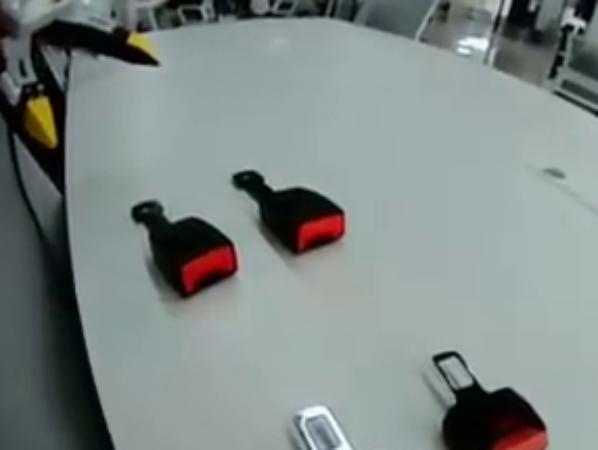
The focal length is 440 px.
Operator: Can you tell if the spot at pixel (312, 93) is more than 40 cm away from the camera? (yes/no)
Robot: Yes.
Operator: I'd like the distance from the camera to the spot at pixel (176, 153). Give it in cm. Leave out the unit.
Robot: 53.7
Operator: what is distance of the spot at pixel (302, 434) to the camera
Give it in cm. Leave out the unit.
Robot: 22.5
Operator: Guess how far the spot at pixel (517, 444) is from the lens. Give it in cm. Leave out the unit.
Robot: 18.9
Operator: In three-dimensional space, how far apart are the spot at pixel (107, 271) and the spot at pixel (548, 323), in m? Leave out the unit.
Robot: 0.363
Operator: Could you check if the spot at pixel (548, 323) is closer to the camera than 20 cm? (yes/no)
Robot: No.
